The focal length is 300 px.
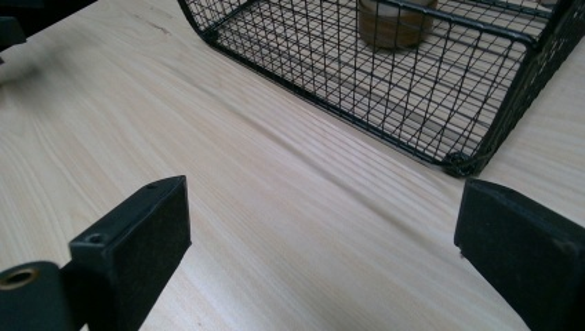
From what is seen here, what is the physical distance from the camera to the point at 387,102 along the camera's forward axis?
243 millimetres

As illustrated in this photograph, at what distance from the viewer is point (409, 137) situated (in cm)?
22.5

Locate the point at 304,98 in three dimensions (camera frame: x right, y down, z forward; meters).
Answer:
(0.011, -0.060, 0.269)

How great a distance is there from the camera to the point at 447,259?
6.89 inches

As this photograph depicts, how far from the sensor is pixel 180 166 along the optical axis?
25.0cm

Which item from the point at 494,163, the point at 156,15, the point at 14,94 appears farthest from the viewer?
the point at 156,15

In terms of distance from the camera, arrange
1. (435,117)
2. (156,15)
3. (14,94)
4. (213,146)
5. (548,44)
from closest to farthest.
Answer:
(548,44) < (435,117) < (213,146) < (14,94) < (156,15)

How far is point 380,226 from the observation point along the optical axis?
19.3 centimetres

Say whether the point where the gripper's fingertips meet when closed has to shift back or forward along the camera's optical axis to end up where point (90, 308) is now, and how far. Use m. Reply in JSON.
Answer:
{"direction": "back", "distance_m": 0.054}

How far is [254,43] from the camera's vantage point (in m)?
0.328

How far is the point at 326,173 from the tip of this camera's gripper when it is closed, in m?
0.110

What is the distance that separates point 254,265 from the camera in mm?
192

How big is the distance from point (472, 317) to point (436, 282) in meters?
0.023

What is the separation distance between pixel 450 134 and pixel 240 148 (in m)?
0.162

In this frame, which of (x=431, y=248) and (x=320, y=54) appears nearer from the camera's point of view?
(x=431, y=248)

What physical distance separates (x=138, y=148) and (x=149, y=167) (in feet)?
0.096

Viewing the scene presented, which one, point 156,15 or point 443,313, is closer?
point 443,313

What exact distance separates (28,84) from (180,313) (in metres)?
0.364

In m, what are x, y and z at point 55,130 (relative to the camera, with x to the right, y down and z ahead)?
(-0.241, -0.036, 0.304)

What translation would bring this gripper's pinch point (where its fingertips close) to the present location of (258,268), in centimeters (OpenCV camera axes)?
(-3.0, 5.9, 7.8)

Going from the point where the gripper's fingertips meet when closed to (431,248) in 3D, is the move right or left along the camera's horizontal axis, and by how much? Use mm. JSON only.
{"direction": "right", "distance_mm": 75}

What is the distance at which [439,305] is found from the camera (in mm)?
163

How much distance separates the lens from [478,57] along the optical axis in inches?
10.14

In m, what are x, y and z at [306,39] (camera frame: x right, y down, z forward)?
(0.016, -0.134, 0.319)

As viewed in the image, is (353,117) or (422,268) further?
(353,117)

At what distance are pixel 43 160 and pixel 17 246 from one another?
87 mm

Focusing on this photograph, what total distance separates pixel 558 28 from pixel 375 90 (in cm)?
13.8
